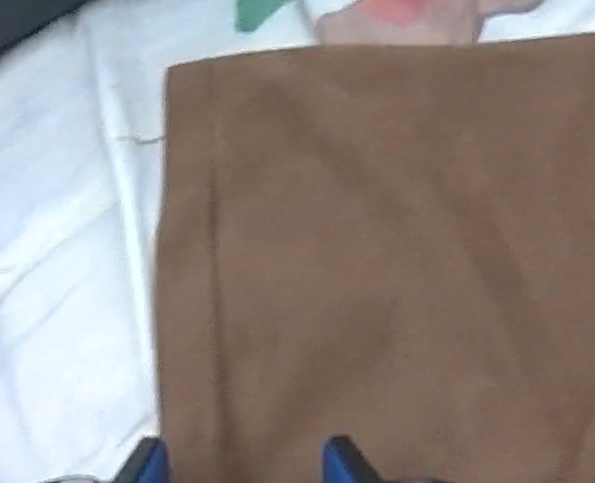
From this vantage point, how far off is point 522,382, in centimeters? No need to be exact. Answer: ~20 cm
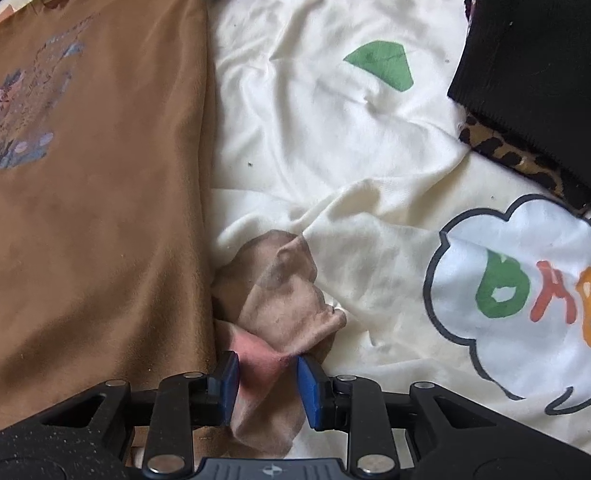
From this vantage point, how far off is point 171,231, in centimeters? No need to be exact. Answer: ~19 cm
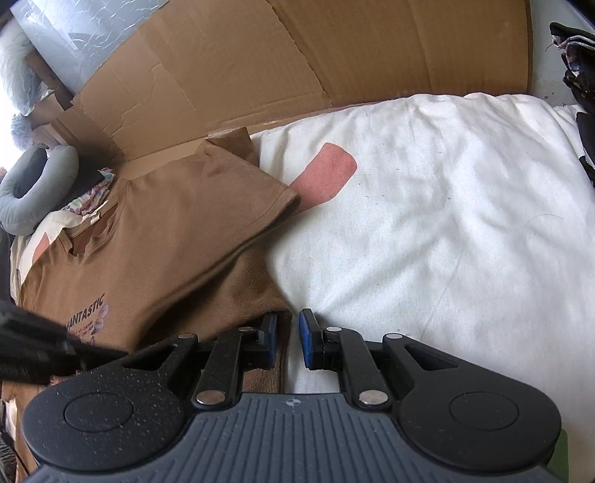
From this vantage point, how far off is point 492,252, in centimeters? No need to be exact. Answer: ~12 cm
